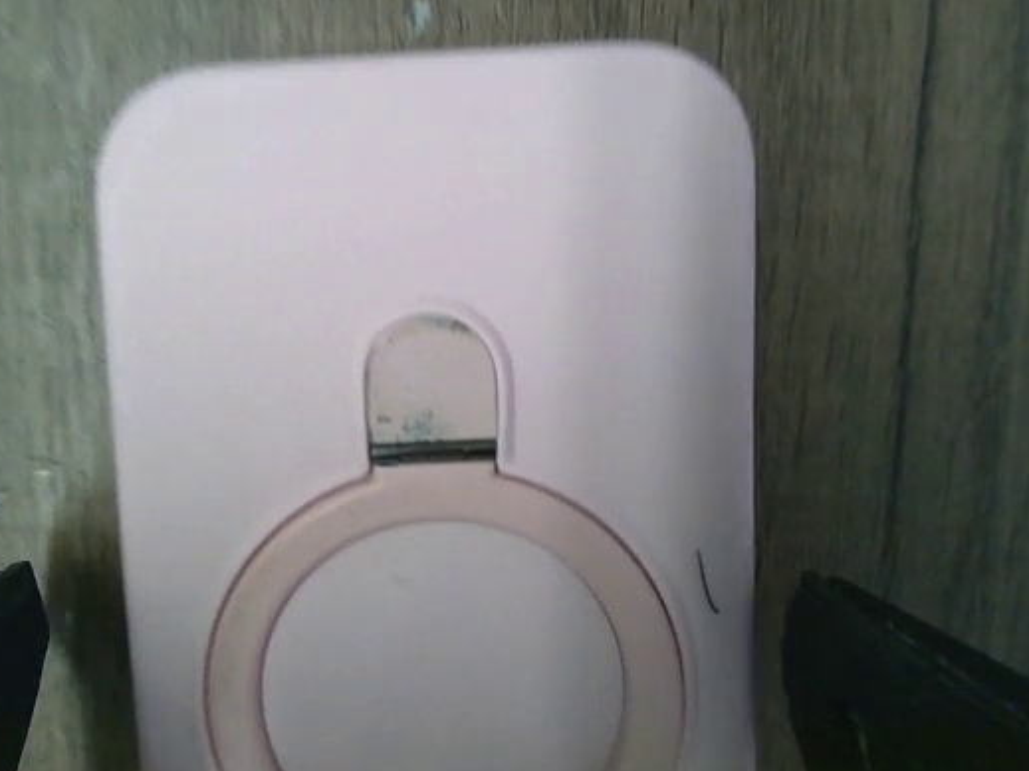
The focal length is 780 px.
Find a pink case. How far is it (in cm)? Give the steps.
Location: (425, 228)
Opposite edges: (114, 434), (753, 432)
Span in the image = sqrt((753 - 114)^2 + (434 - 432)^2) = 639 px
True span ≈ 7.5 cm
Depth = focal length * true span / span in the image = 780 * 7.5 / 639 = 9.2 cm
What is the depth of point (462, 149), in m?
0.087
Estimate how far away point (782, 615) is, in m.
0.102
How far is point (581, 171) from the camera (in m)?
0.087
